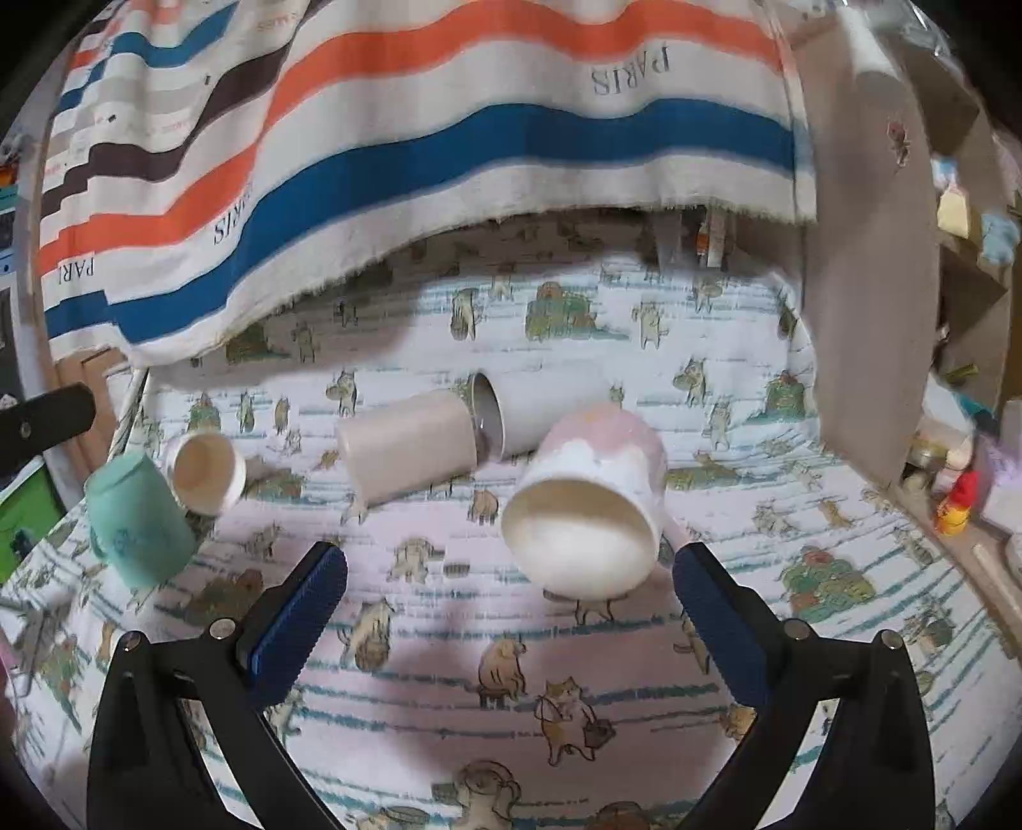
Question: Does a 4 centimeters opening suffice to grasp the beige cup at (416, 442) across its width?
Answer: no

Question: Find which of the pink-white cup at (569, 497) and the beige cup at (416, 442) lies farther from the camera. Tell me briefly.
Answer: the beige cup

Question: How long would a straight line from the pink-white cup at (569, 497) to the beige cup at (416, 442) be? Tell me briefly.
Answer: Around 14.6 centimeters, point to point.

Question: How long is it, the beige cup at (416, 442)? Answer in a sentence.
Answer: That's around 10.4 centimeters.

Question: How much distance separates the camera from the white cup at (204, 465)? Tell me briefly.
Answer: 28.5 centimeters.

